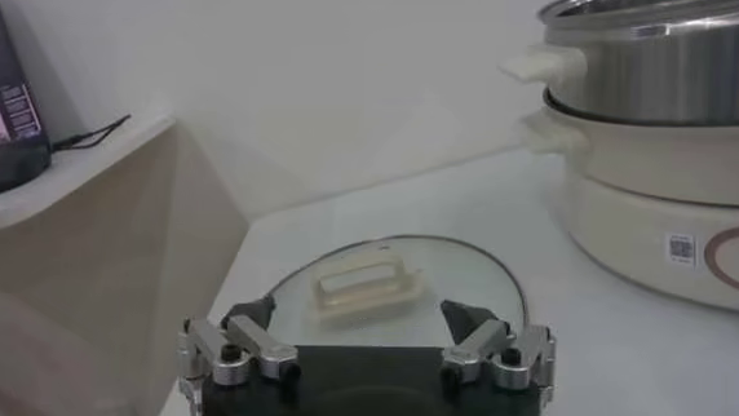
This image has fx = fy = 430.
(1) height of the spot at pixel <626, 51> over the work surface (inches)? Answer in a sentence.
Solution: The spot at pixel <626, 51> is 7.7 inches above the work surface.
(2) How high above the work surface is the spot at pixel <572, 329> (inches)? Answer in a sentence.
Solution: The spot at pixel <572, 329> is 0.0 inches above the work surface.
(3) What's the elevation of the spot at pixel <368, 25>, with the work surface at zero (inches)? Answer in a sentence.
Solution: Measured up from the work surface, the spot at pixel <368, 25> is at 9.3 inches.
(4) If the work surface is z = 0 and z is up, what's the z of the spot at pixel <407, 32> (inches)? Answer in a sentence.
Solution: Relative to the work surface, the height of the spot at pixel <407, 32> is 8.3 inches.
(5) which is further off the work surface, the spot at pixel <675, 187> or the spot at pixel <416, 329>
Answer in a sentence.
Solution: Of the spot at pixel <675, 187> and the spot at pixel <416, 329>, the spot at pixel <675, 187> is higher.
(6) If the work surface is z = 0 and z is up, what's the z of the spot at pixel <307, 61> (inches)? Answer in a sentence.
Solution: Measured up from the work surface, the spot at pixel <307, 61> is at 8.4 inches.
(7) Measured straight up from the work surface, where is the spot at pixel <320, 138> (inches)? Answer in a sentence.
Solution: The spot at pixel <320, 138> is 3.8 inches above the work surface.
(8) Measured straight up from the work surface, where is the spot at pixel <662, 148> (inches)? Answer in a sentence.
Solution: The spot at pixel <662, 148> is 5.2 inches above the work surface.
